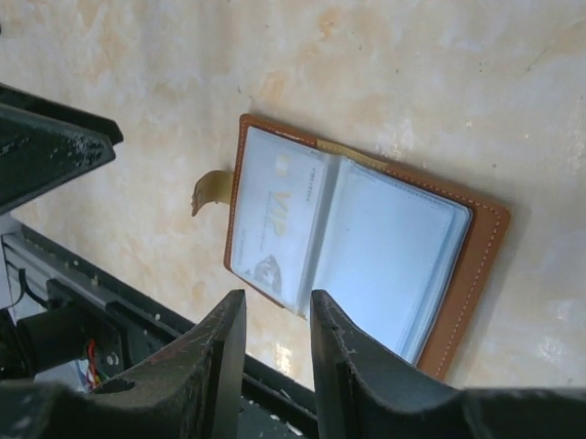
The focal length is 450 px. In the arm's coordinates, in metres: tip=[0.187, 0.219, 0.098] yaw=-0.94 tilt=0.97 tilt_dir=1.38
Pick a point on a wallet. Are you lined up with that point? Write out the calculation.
Wallet: pixel (351, 227)
Spot straight below the gripper: (398, 255)
Error right in the picture ~ -0.027 m
Error up in the picture ~ 0.009 m
Picture right, in the arm's axes = (cos(yaw), sin(yaw)) = (cos(-0.94), sin(-0.94)) = (0.590, -0.808)
Picture up, in the arm's axes = (-sin(yaw), cos(yaw)) = (0.808, 0.590)
Move = error right * picture right + error up * picture up = -0.027 * (0.590, -0.808) + 0.009 * (0.808, 0.590) = (-0.009, 0.027) m
Goal = tip + move = (0.187, 0.219) + (-0.009, 0.027) = (0.178, 0.246) m
Length of the move = sqrt((-0.009)**2 + 0.027**2) = 0.028 m
Lined up (within 0.02 m)? 0.028 >= 0.02, so no
